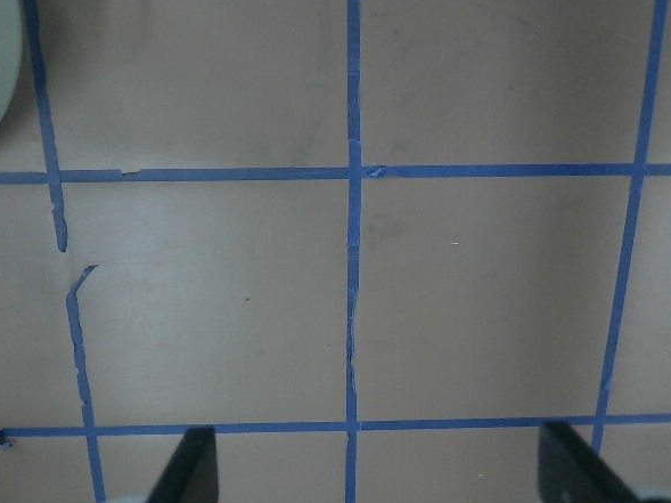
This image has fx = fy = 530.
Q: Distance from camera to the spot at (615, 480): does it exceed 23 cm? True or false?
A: False
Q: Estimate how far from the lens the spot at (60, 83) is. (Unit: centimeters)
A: Approximately 41 cm.
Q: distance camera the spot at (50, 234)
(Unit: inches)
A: Roughly 18 in from the viewpoint.
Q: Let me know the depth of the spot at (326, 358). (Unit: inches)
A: 19 in from the camera.
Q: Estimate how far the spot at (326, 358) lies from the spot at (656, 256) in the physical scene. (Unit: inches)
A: They're about 12 in apart.
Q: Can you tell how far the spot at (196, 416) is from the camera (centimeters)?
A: Somewhere near 50 cm.
